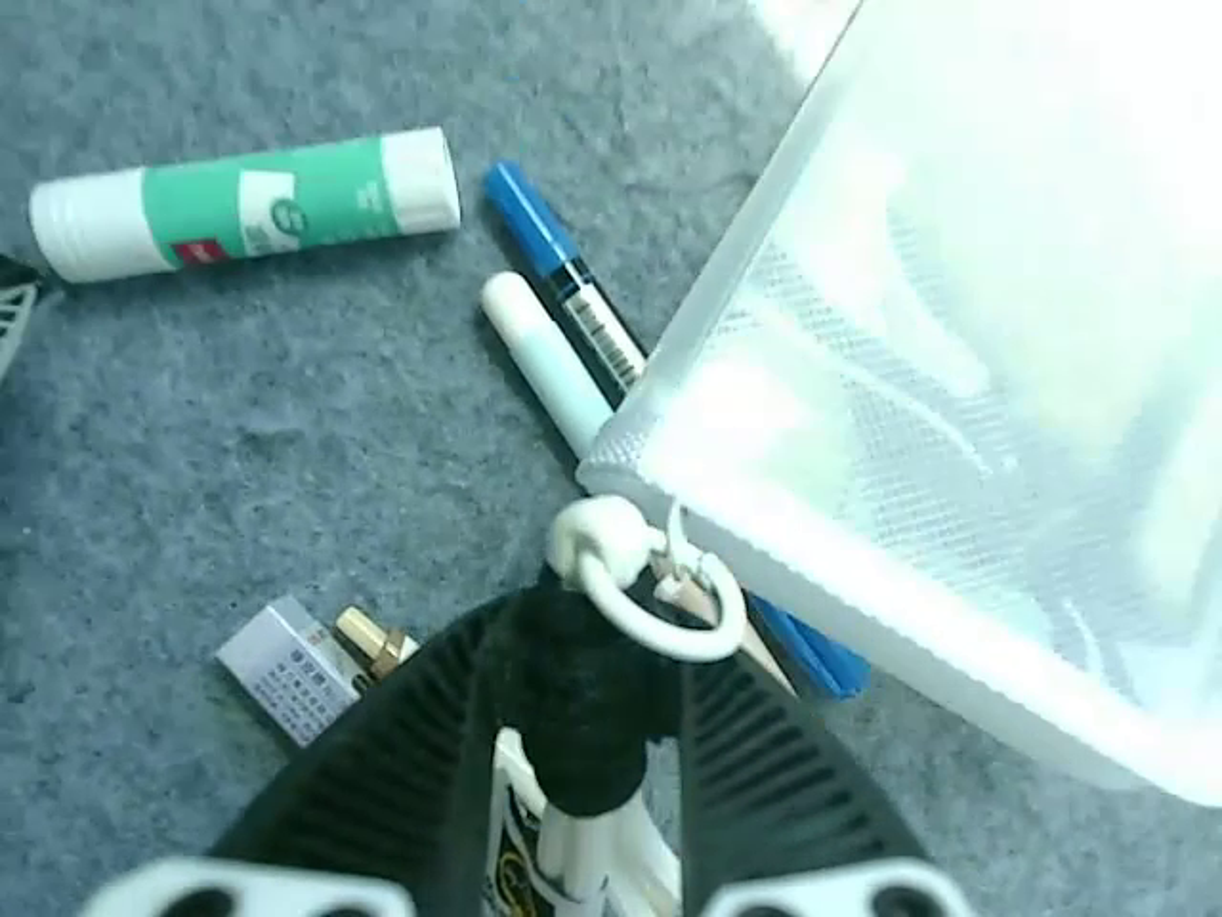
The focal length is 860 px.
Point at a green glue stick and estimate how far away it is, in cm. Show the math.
Position in the image: (149, 218)
Opposite edges: (35, 236), (453, 175)
Size in the image = sqrt((453 - 35)^2 + (236 - 175)^2) = 422 px
Real size ≈ 8.1 cm
Distance = focal length * real size / size in the image = 860 * 8.1 / 422 = 16.5 cm
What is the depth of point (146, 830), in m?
0.19
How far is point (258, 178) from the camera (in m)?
0.17
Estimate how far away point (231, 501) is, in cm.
18.8
